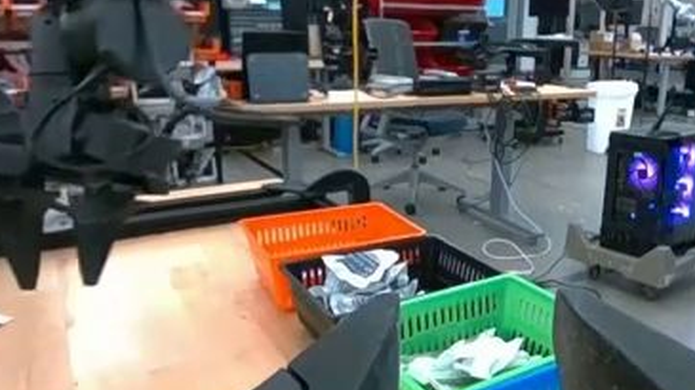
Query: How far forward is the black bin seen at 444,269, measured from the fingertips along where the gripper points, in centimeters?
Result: 40.6cm
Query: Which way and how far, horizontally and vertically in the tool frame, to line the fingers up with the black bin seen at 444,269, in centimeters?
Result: right by 1.5cm / down by 19.1cm
